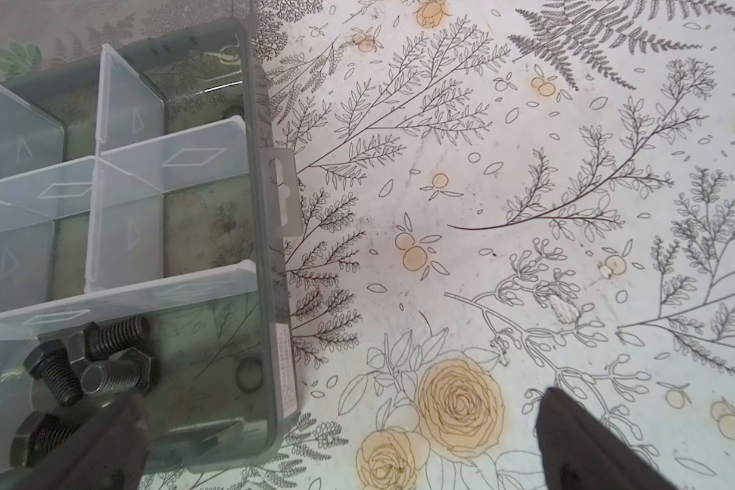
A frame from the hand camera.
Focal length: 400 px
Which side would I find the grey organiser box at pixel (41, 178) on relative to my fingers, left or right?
Left
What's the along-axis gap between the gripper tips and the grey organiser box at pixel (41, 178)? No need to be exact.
Approx. 120mm
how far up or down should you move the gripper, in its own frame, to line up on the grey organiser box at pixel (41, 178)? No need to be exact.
Up 1mm
